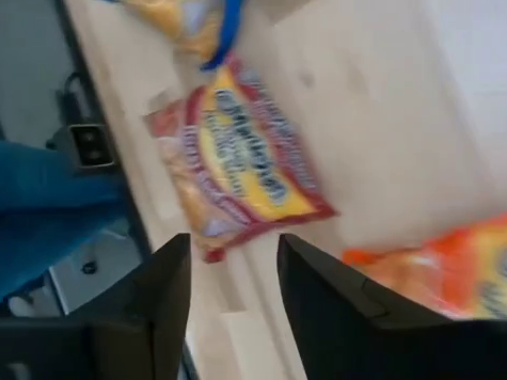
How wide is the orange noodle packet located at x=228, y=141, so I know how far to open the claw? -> 10.0 centimetres
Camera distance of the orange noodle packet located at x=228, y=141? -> 24.3 centimetres
